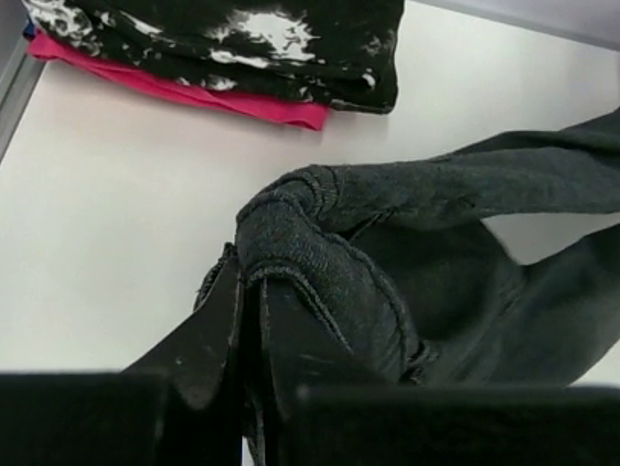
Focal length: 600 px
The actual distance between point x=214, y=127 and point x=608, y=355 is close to 45.5 cm.
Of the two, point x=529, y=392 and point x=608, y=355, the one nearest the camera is point x=529, y=392.
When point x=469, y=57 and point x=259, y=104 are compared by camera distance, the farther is point x=469, y=57.
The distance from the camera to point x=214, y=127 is 62.3 cm.
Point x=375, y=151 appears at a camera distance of 65.4 cm.
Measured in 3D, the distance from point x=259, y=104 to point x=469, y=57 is 30.6 cm.
